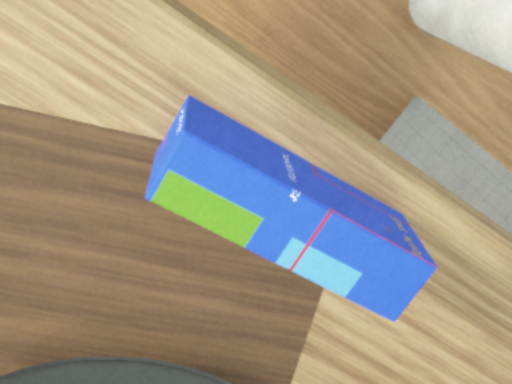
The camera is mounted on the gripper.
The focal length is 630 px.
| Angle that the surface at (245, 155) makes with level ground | 89° |
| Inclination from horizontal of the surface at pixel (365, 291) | 0° |
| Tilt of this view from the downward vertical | 23° |
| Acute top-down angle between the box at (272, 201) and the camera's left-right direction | 31° |
